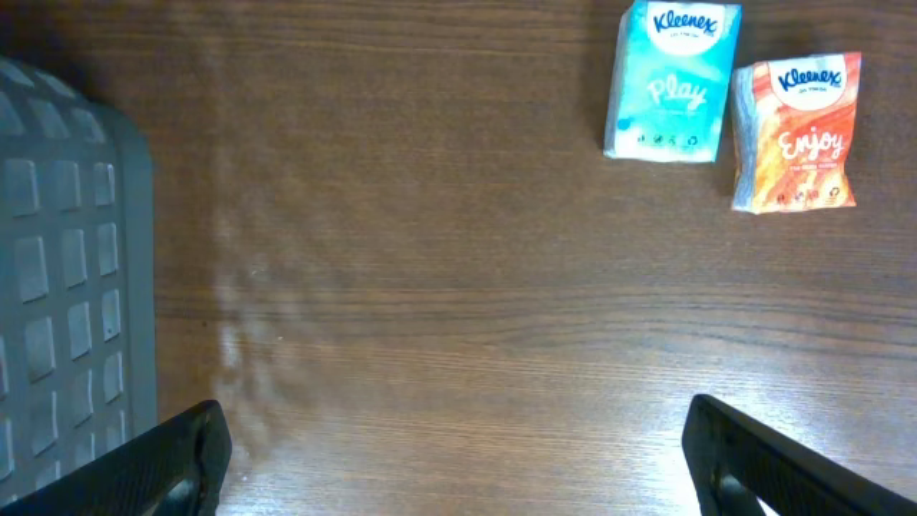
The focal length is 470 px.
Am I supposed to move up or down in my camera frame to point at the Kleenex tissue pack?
Up
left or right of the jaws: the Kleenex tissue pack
Right
